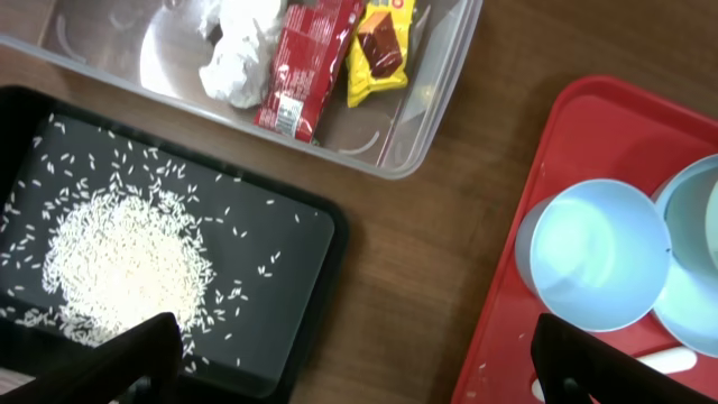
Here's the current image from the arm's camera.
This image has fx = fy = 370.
Prompt: Find: distance between gripper tips and the yellow wrapper. Answer in centimetres.
Response: 22.8

Prompt: Measured only along the gripper's pointing direction, how far away from the fingertips is the black tray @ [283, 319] in centimetres?
Response: 15.7

Prompt: how far left-right is the black tray relative to the hand
Answer in centimetres. Use signs: + is right.
Response: -6.3

